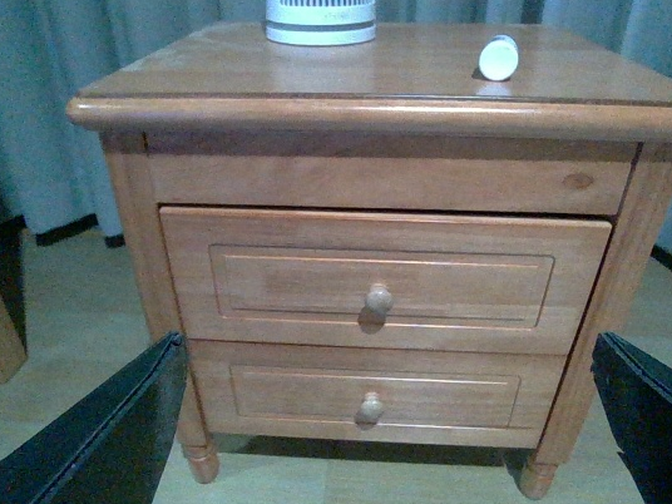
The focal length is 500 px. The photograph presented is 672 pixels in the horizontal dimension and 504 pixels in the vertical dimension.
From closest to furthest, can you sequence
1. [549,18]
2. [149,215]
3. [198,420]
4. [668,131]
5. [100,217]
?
[668,131] → [149,215] → [198,420] → [549,18] → [100,217]

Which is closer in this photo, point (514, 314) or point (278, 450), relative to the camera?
point (514, 314)

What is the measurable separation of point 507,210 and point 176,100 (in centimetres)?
27.1

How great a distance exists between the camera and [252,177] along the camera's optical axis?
0.40 m

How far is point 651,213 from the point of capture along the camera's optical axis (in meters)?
0.39

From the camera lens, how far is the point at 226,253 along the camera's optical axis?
441 millimetres

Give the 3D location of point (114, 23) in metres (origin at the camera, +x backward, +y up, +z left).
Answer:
(-0.939, 0.435, 0.420)

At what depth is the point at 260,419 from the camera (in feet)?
1.85

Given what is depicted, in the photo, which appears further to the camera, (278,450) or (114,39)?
(114,39)

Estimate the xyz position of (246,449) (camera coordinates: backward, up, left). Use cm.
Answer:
(-69.2, -27.1, 12.3)

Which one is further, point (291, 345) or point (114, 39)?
point (114, 39)

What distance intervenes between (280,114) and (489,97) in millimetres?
151

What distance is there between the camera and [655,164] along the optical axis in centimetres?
37.1

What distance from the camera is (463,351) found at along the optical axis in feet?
1.59

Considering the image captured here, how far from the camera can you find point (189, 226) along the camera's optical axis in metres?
0.43

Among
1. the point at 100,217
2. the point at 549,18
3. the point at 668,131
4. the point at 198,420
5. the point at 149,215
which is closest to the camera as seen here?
the point at 668,131

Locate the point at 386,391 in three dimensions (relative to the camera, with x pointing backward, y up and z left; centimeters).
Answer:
(-52.4, -14.6, -5.3)

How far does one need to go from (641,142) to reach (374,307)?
24.7 cm

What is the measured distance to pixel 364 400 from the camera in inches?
20.81

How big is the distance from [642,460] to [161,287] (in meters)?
0.43

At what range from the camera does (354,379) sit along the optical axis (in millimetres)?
516

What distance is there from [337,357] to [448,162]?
8.99 inches

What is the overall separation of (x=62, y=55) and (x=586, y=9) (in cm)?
95.3
